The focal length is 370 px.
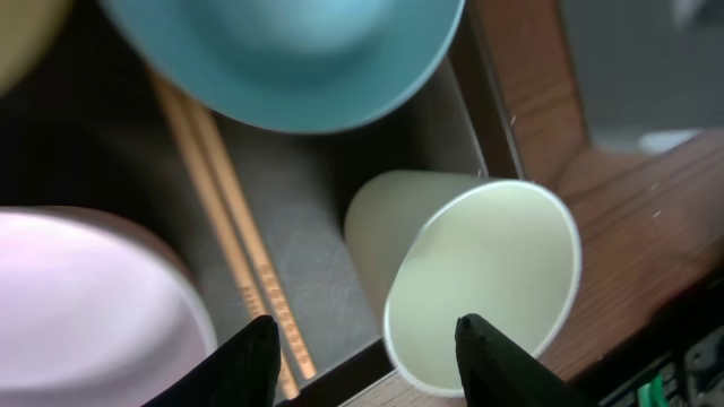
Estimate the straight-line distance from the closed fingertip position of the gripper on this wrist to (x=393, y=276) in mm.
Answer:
21

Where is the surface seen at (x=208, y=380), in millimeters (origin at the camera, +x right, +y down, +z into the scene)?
(-26, 30, 61)

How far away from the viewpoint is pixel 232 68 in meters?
0.14

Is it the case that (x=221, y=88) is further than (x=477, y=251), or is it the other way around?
(x=477, y=251)

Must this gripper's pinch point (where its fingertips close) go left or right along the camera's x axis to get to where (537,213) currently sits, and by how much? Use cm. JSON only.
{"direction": "right", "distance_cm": 6.4}

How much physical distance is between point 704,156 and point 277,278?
1.031ft

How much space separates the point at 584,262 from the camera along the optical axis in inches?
10.06

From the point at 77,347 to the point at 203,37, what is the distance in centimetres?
14.7

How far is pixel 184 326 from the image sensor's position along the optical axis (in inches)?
6.80

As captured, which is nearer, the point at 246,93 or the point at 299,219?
the point at 246,93

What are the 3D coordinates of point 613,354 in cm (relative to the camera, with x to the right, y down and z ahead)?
(19.8, 12.0, 29.0)

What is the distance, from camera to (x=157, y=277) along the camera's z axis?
16.7 cm

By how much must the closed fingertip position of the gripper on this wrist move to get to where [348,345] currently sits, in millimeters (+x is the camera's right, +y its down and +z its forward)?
(-8, 47, 115)

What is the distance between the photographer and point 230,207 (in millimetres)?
166

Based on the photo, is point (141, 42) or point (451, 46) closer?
point (141, 42)

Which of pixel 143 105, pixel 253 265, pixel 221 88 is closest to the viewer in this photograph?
pixel 221 88

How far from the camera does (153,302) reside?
169 millimetres

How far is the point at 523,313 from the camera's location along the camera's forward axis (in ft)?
0.48

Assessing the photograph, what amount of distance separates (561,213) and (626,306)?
8.71 inches

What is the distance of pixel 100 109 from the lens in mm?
145

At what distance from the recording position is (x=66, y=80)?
0.14 meters

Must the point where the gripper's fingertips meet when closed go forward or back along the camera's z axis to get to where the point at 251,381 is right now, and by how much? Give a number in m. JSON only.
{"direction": "back", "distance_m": 0.020}

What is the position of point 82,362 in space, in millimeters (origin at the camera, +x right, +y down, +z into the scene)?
(-129, 72, 166)

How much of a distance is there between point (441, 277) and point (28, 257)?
17.7 centimetres

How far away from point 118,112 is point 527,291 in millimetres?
181

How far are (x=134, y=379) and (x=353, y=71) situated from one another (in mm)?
174

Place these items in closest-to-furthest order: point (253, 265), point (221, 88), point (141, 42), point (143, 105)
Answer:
1. point (141, 42)
2. point (221, 88)
3. point (143, 105)
4. point (253, 265)
